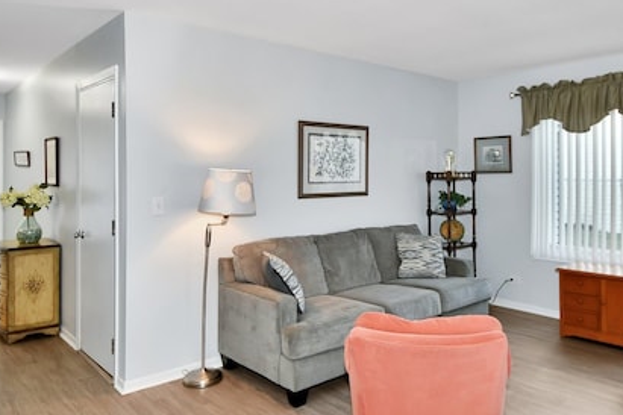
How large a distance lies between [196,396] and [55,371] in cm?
120

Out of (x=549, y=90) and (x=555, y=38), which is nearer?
(x=555, y=38)

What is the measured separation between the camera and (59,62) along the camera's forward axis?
15.9 feet

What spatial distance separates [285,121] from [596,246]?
3.06 m

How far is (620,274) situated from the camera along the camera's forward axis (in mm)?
3932

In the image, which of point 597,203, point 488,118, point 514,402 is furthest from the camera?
point 488,118

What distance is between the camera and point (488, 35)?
382 centimetres

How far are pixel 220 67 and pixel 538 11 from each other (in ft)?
7.38

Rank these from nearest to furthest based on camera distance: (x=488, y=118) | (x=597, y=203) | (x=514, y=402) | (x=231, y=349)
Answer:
(x=514, y=402) < (x=231, y=349) < (x=597, y=203) < (x=488, y=118)

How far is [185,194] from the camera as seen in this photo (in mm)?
3759

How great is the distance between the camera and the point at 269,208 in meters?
4.20

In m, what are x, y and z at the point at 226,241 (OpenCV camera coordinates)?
(-0.62, 0.25, 3.96)

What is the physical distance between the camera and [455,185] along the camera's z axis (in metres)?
5.63

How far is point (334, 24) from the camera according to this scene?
3634 millimetres

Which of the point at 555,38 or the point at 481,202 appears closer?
the point at 555,38

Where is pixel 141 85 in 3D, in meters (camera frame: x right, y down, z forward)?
(-1.10, -0.80, 3.53)

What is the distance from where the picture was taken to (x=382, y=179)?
503 cm

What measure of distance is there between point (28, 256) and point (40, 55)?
5.76 ft

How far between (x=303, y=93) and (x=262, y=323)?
197 centimetres

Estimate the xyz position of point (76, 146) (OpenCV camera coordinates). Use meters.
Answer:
(-1.86, -0.50, 4.38)

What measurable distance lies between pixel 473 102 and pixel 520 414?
3.58m

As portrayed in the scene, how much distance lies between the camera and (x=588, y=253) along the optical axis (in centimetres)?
466
